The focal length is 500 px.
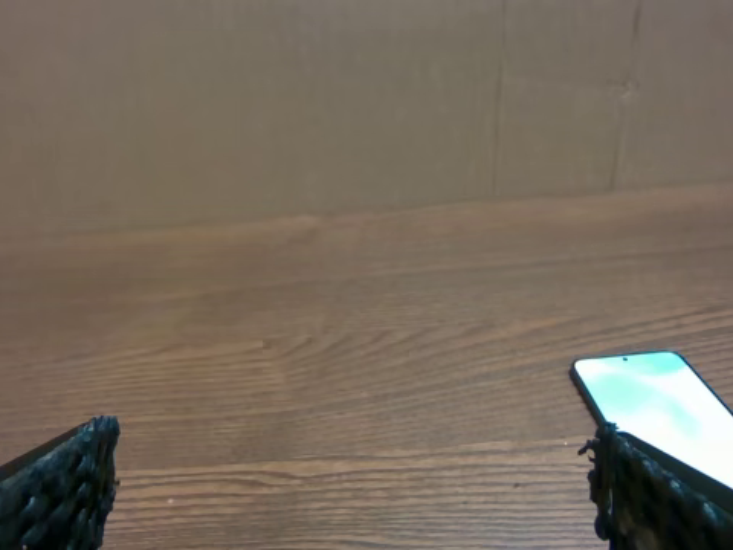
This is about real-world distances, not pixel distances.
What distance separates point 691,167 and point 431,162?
0.319 metres

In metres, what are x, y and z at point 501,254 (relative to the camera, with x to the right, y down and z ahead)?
(0.134, -0.020, 0.494)

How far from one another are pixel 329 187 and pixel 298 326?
0.242 meters

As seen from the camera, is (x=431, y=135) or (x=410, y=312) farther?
(x=431, y=135)

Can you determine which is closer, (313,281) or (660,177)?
(313,281)

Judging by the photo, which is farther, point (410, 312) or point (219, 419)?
point (410, 312)

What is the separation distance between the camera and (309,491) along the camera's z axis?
10.94 inches

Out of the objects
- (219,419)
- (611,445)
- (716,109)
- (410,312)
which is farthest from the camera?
(716,109)

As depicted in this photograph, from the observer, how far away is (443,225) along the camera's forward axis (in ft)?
1.836

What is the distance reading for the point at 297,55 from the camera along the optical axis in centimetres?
53.4

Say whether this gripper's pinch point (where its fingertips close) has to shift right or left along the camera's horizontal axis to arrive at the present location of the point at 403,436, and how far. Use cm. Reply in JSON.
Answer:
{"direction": "right", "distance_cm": 2.5}

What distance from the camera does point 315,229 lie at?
57.8 cm

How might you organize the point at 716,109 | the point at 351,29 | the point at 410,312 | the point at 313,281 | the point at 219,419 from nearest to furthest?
the point at 219,419 → the point at 410,312 → the point at 313,281 → the point at 351,29 → the point at 716,109

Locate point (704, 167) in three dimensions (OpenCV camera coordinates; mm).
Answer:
(413, -131, 605)

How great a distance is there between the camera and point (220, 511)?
27.0 cm

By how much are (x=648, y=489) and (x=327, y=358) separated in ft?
1.005

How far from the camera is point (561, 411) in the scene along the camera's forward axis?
1.030 ft

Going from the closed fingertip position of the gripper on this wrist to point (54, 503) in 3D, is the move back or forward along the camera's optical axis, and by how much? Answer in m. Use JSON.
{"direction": "back", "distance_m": 0.018}

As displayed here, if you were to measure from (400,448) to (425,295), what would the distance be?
0.170m

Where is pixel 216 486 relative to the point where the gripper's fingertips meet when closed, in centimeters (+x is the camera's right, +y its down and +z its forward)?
(-8.5, 8.8, 18.9)

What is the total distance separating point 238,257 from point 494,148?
0.320 m

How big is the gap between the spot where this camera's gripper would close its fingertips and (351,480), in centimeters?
20.4

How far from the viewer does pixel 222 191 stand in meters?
0.603

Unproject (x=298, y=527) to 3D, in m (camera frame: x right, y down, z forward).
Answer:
(-0.036, 0.133, 0.259)

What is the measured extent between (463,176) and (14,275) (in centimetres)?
52.2

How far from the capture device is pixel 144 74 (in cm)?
53.8

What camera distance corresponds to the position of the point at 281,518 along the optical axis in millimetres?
264
